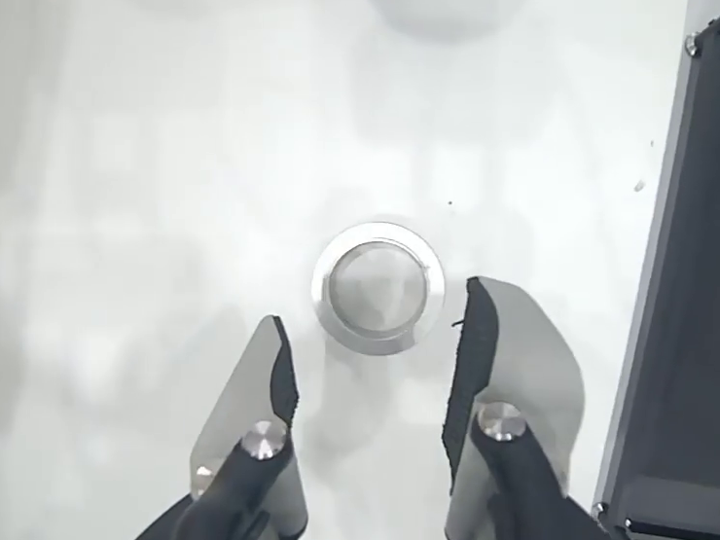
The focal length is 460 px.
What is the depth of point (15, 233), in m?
0.18
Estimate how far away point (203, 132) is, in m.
0.17
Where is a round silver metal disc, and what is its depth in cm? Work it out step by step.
Location: (378, 285)
Edge pixels: (330, 335), (424, 241)
Span in pixels = √((424 − 330)² + (335 − 241)²) = 133 px
True span ≈ 4.8 cm
Distance = focal length × true span ÷ span in pixels = 460 × 4.8 ÷ 133 = 16.6 cm
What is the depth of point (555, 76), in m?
0.16
